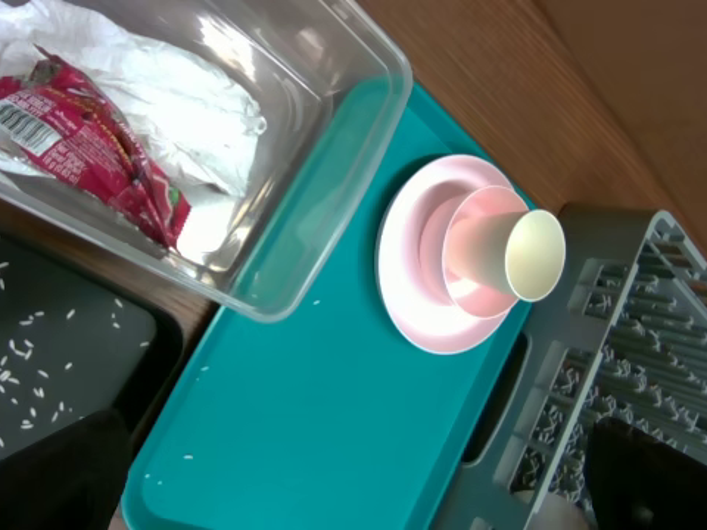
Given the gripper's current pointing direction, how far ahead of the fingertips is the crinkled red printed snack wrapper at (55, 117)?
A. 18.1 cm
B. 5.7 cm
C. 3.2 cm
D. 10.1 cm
A
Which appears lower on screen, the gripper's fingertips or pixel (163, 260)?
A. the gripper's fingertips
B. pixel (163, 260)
A
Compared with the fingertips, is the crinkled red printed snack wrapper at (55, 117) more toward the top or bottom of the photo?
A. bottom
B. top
B
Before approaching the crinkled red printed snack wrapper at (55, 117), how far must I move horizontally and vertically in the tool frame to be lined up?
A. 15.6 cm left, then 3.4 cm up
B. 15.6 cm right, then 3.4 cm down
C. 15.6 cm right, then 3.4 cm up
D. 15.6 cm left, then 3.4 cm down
A
